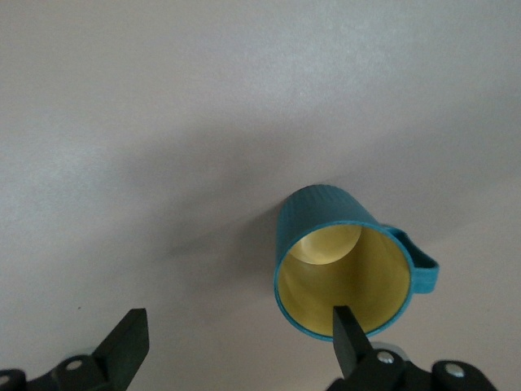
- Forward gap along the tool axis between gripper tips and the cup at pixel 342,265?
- ~4.3 in
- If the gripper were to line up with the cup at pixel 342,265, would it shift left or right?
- right
